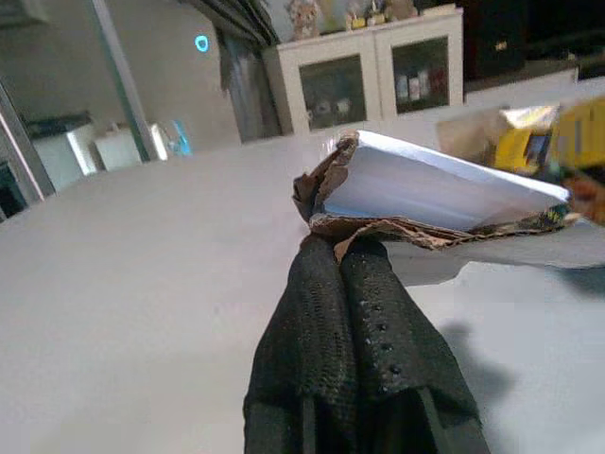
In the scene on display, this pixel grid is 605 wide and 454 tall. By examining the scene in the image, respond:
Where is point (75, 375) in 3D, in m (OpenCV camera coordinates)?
(-0.131, 0.086, 0.218)

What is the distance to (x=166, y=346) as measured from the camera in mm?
225

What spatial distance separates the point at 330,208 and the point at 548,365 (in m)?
0.133

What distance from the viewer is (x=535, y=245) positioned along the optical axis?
0.103 meters

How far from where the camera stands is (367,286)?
0.070 meters

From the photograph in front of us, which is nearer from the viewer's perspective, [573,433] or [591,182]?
[573,433]

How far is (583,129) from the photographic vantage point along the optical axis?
0.677 feet

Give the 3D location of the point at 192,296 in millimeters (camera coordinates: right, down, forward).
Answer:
(-79, 50, 268)

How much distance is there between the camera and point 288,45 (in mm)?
1218

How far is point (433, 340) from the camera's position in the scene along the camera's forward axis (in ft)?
0.209

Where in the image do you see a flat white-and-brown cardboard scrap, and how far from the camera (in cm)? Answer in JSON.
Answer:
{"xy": [436, 194], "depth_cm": 10.4}

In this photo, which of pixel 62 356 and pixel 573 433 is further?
pixel 62 356

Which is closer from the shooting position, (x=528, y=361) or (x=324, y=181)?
(x=324, y=181)

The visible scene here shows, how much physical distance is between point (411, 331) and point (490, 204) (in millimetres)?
61

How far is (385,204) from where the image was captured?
0.350 feet

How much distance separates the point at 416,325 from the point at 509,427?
0.118 meters

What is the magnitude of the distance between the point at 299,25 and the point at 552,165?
4.692ft

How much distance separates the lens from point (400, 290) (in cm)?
7.1
